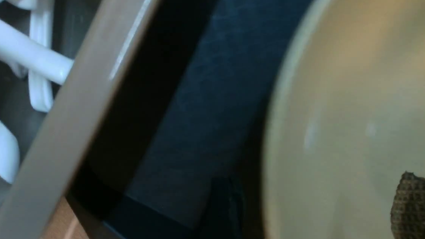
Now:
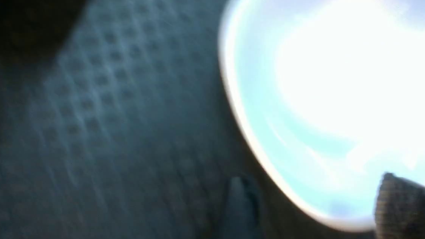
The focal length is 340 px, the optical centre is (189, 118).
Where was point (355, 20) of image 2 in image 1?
out of view
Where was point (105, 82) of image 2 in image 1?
out of view
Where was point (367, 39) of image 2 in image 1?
out of view
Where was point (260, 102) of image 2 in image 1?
out of view
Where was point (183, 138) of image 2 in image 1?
out of view
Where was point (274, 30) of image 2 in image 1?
out of view
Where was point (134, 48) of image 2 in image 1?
out of view
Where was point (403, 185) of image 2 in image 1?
on the gripper
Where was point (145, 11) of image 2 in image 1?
out of view
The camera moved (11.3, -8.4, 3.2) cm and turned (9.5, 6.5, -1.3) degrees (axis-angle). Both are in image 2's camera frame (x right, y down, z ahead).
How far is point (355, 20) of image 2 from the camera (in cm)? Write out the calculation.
In image 1: out of view, so can't triangulate
Depth by eye: about 18.1 cm
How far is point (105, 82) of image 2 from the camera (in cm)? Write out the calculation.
In image 1: out of view, so can't triangulate
Depth by eye: about 17.8 cm
